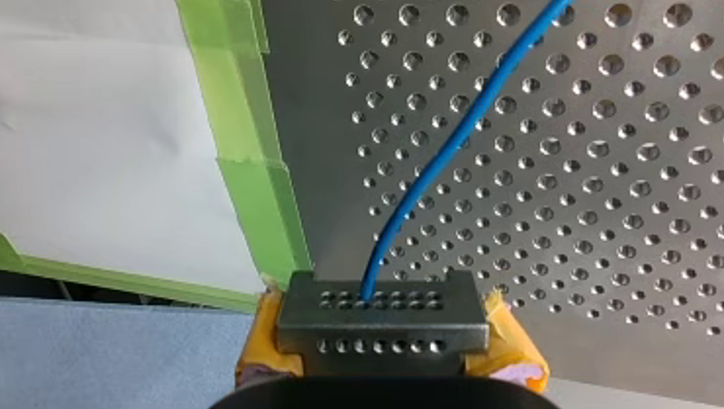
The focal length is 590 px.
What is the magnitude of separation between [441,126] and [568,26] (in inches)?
2.85

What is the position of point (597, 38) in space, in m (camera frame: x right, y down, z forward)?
(0.092, -0.065, 0.232)

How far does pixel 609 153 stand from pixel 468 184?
6.7 cm

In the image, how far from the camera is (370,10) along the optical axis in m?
0.254

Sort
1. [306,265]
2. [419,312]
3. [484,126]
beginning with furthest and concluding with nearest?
1. [306,265]
2. [484,126]
3. [419,312]

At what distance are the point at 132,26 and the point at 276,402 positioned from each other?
0.884 feet

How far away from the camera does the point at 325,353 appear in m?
0.116

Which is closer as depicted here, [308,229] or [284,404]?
[284,404]

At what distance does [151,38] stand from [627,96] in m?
0.227

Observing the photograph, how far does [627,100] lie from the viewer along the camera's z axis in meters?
0.245

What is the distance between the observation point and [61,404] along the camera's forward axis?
1.743 ft

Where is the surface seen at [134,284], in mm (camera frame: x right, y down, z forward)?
(-184, 65, 477)

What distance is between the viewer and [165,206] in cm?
39.1

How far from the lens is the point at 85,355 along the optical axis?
50.3 centimetres

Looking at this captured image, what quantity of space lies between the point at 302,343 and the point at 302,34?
19.0cm

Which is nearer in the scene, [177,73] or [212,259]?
[177,73]

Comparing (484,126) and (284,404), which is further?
(484,126)

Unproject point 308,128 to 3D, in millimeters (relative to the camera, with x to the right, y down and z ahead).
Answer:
(-28, -40, 308)

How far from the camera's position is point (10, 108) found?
1.258 feet

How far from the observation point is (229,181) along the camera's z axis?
35.3 cm

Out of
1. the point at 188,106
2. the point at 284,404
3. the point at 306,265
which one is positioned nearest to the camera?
the point at 284,404

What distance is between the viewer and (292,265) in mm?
389

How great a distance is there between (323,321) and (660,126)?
0.195m
